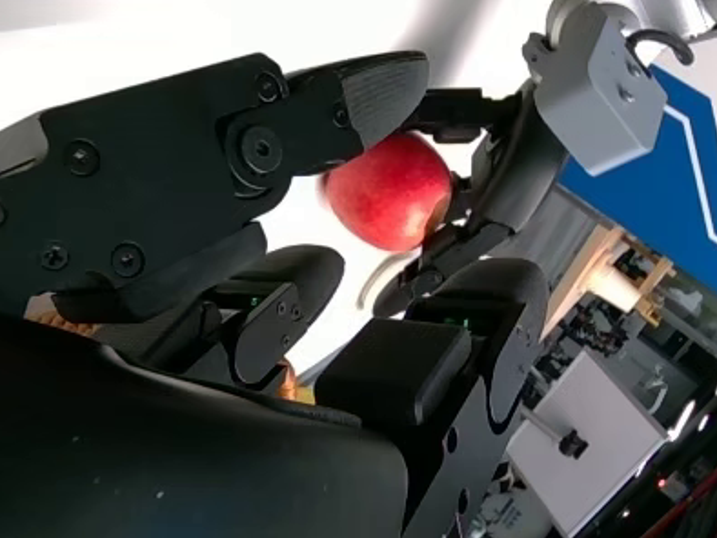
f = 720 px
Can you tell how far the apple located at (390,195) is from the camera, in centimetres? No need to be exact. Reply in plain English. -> The apple located at (390,195) has a depth from the camera of 43 centimetres.
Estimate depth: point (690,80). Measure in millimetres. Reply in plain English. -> The depth of point (690,80) is 905 millimetres.
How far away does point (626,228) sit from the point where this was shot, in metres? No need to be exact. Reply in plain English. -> Seen from the camera, point (626,228) lies at a depth of 1.08 metres.
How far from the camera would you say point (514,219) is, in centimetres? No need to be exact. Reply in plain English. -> Point (514,219) has a depth from the camera of 41 centimetres.
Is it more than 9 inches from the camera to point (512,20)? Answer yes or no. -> yes
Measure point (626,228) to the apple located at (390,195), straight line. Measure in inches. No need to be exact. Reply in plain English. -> Measured in 3D, the distance from point (626,228) to the apple located at (390,195) is 30 inches.
